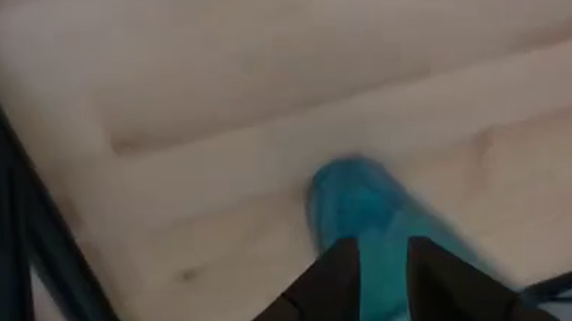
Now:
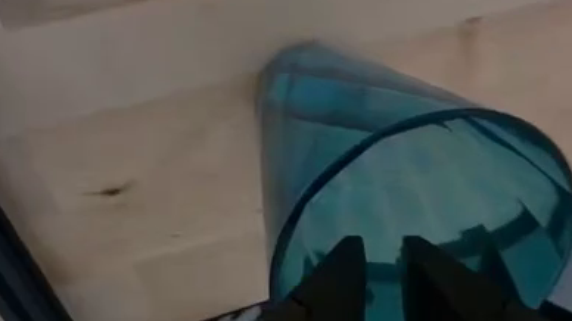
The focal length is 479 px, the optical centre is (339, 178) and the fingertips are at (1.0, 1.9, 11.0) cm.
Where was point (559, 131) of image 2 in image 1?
[562, 217]
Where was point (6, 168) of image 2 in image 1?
[109, 259]
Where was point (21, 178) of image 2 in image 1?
[119, 265]
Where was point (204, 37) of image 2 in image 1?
[268, 156]
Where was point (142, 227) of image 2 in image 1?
[210, 301]
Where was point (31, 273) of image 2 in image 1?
out of view
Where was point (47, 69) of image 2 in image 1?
[146, 184]
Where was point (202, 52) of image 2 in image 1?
[266, 167]
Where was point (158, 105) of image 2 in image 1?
[229, 208]
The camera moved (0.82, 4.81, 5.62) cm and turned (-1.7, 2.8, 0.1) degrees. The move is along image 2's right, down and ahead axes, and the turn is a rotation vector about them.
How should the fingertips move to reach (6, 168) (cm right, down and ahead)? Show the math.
Match in image 1: (109, 259)
Lens distortion: small
With the camera's turn undone = (109, 259) rotated by (1.7, -2.8, -0.1) degrees = (81, 247)
Parallax in y = 247 − 168 = 79 px
Pixels from centre = 247 − 178 = 69 px
Depth = (focal length × move down − pixels from centre × move ahead) / parallax = (479 × 4.81 − 69 × 5.62) / 79 = (2303.99 − 387.78) / 79 = 1916.21 / 79 = 24.3 cm
Right of the camera ≈ -17.1 cm
Down from the camera ≈ -0.5 cm
Offset = (right, down, depth) − fingertips = (-17.1, -0.5, 24.3) − (1.0, 1.9, 11.0) = (-18.1, -2.4, 13.3) cm
If I closed now, would that point be between the fingertips? no
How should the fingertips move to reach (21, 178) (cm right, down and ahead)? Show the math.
Match in image 1: (119, 265)
Lens distortion: small
With the camera's turn undone = (119, 265) rotated by (1.7, -2.8, -0.1) degrees = (91, 253)
Parallax in y = 253 − 178 = 75 px
Pixels from centre = 253 − 178 = 75 px
Depth = (focal length × move down − pixels from centre × move ahead) / parallax = (479 × 4.81 − 75 × 5.62) / 75 = (2303.99 − 421.5) / 75 = 1882.49 / 75 = 25.1 cm
Right of the camera ≈ -16.9 cm
Down from the camera ≈ 0.0 cm
Offset = (right, down, depth) − fingertips = (-16.9, 0.0, 25.1) − (1.0, 1.9, 11.0) = (-17.9, -1.9, 14.1) cm
If I closed now, would that point be between the fingertips? no
